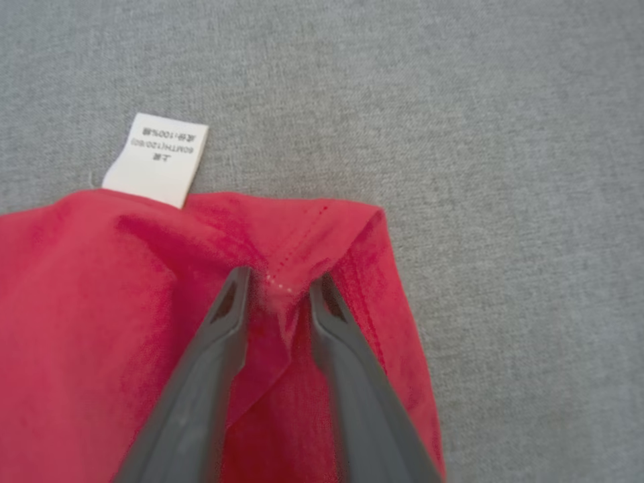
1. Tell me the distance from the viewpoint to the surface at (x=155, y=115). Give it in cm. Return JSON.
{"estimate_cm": 11.2}
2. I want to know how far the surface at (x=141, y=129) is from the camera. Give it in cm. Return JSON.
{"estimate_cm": 11.0}
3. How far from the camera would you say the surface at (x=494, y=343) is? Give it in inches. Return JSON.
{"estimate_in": 4.1}
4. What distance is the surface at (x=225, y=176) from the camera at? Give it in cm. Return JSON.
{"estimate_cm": 10.9}
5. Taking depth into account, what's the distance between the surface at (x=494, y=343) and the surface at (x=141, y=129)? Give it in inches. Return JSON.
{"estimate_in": 5.3}
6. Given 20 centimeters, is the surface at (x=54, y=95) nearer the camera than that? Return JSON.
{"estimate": true}
